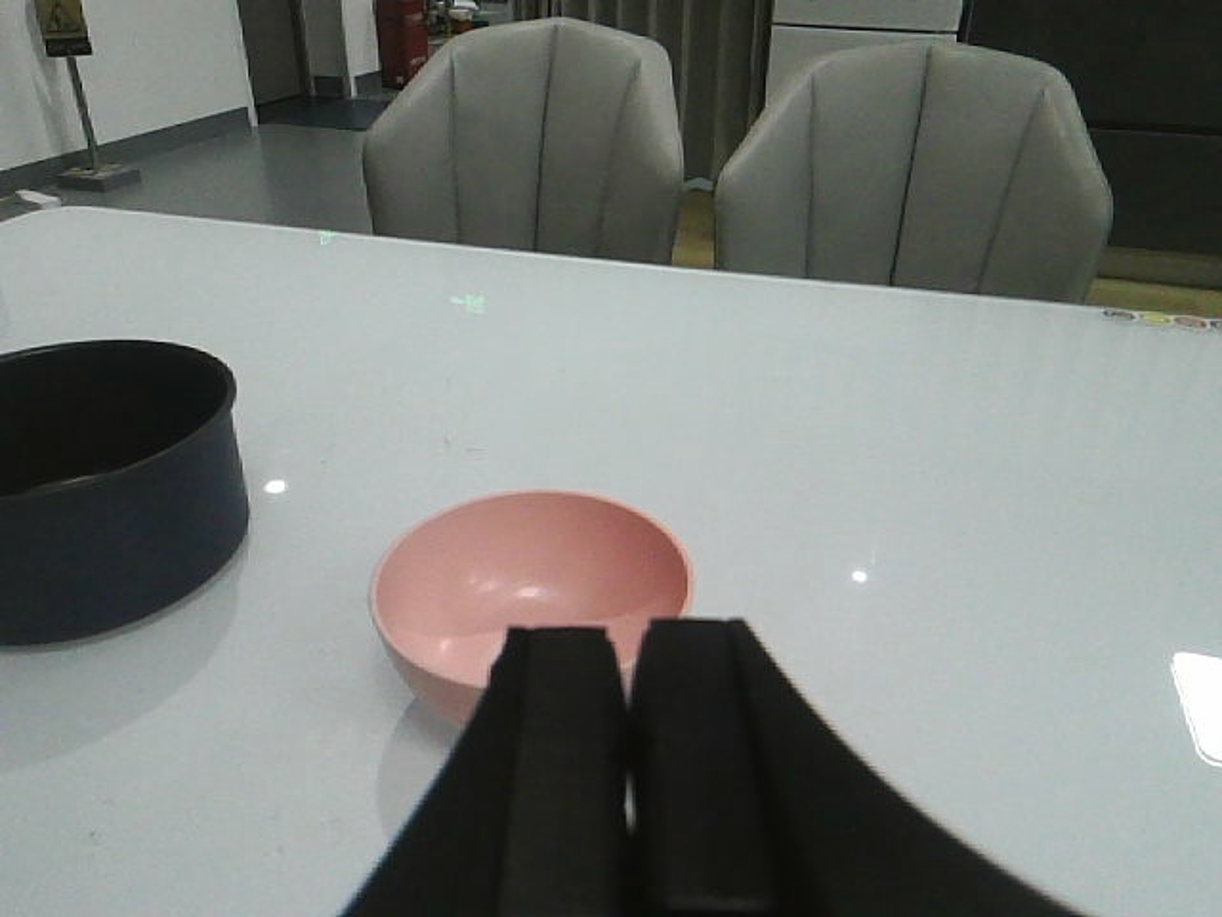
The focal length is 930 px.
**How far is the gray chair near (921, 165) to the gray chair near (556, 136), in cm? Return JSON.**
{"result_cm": 49.7}

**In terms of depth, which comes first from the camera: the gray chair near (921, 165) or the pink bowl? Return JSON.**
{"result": "pink bowl"}

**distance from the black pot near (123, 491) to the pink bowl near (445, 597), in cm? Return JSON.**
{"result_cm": 14.8}

